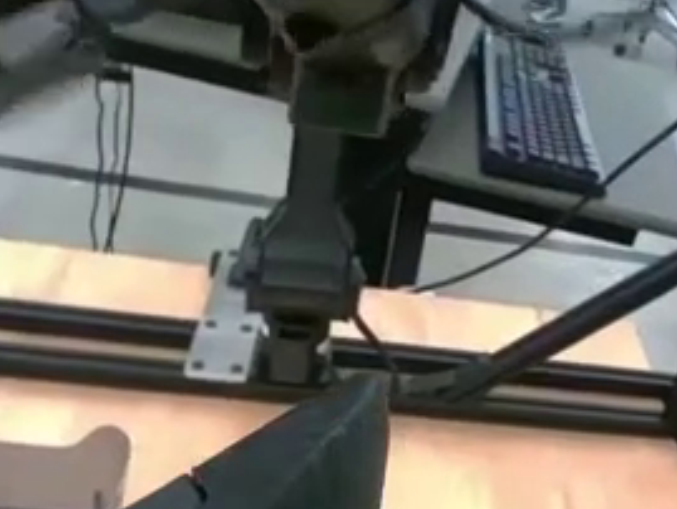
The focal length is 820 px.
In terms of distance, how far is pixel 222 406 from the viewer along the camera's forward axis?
2.289 feet

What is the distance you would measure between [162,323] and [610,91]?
78.0 centimetres

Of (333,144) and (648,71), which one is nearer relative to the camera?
(333,144)

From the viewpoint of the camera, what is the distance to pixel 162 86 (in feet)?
10.360

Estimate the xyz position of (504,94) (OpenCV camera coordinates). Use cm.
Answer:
(22.4, -21.6, 107.8)

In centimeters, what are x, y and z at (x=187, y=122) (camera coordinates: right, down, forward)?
(-49.6, -45.4, 296.1)

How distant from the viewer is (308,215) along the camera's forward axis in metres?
0.636

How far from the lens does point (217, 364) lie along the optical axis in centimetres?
70.7

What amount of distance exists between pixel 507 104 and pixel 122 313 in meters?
0.559

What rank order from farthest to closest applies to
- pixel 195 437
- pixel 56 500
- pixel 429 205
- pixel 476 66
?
pixel 476 66 > pixel 429 205 > pixel 195 437 > pixel 56 500

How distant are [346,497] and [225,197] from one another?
2525 mm

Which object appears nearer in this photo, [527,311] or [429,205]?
[527,311]

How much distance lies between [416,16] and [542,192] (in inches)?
28.04

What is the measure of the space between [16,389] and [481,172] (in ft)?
1.734

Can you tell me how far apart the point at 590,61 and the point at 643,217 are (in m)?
0.475

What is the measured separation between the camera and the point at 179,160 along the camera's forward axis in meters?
2.741

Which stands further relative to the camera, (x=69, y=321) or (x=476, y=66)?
(x=476, y=66)

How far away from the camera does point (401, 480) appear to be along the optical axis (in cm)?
65.1

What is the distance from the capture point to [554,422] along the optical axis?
0.710 metres

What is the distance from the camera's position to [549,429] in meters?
0.710

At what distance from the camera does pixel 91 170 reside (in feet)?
8.633

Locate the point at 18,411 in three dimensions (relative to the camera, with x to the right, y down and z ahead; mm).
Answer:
(-234, 119, 676)

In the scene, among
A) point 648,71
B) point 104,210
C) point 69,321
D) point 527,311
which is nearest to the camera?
point 69,321
